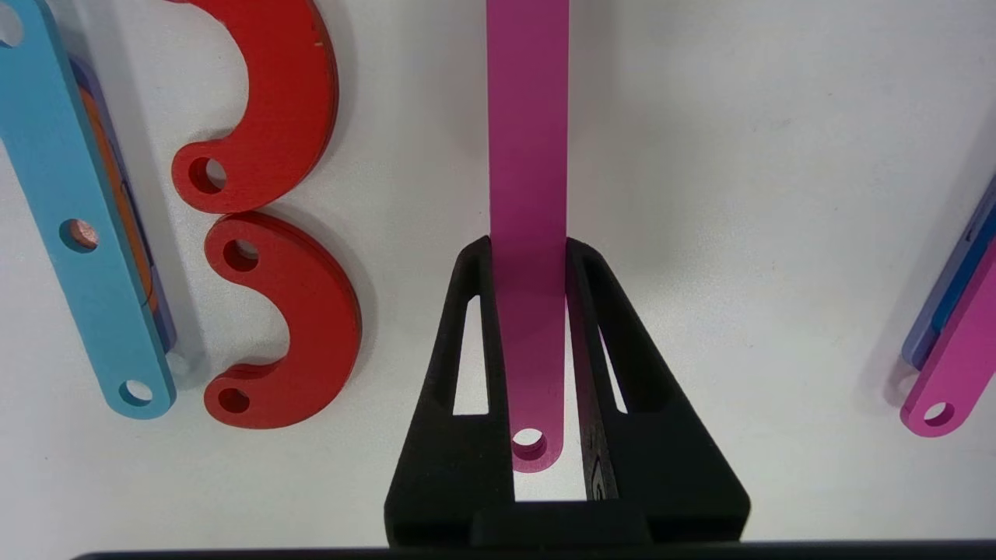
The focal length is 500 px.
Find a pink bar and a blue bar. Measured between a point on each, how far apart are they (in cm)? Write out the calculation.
Pink bar: pixel (528, 155), depth: about 11.1 cm
Blue bar: pixel (86, 225), depth: about 13.4 cm
Gap in the image plane: about 11.8 cm
Depth gap = 13.4 - 11.1 = 2.3 cm
Total distance = sqrt(gap in the image plane^2 + depth gap^2) = sqrt(11.8^2 + 2.3^2) = 12.0 cm
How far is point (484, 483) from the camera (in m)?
0.070
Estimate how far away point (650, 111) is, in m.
0.135
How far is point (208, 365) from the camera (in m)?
0.161
